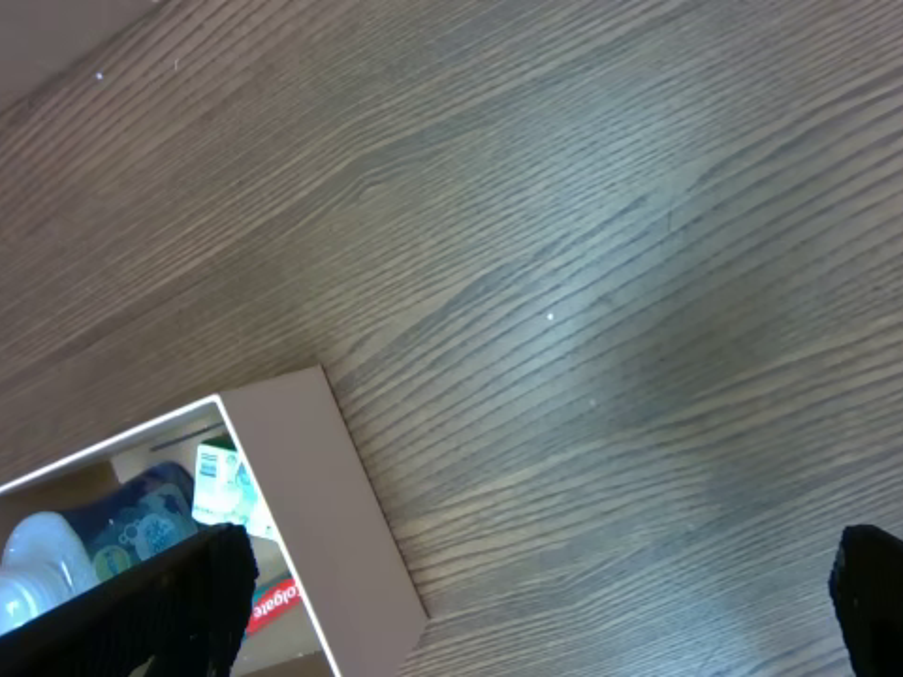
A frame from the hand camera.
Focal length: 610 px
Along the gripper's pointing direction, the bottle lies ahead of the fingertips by 7.0 inches.
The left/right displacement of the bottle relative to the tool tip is 10.0 inches to the left.
